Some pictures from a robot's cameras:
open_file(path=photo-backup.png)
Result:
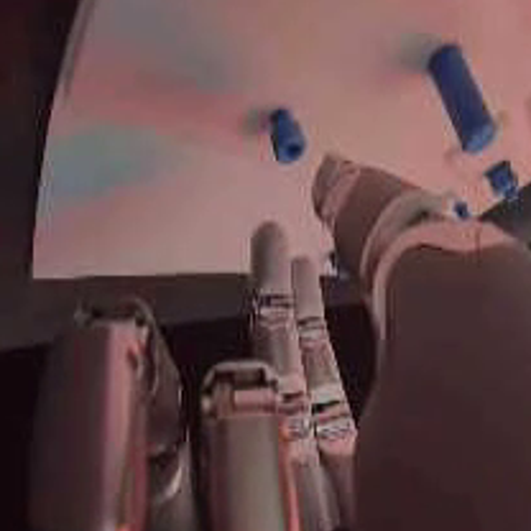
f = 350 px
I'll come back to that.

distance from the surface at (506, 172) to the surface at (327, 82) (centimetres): 18
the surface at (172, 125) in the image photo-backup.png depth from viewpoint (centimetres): 13
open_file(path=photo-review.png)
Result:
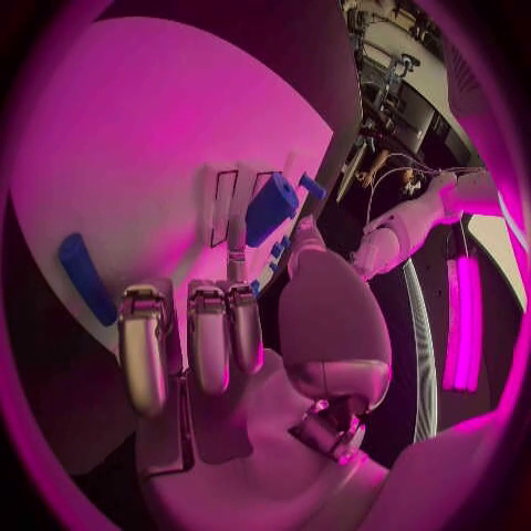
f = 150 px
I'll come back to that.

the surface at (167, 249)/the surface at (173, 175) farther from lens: surface at (167, 249)
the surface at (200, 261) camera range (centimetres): 14
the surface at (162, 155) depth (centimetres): 6
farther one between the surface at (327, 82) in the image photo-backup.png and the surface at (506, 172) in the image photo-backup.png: surface at (506, 172) in the image photo-backup.png
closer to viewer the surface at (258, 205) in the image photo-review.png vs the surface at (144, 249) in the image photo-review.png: surface at (144, 249) in the image photo-review.png
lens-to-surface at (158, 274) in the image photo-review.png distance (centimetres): 10
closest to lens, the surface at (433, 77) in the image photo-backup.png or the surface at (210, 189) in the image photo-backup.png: surface at (433, 77) in the image photo-backup.png
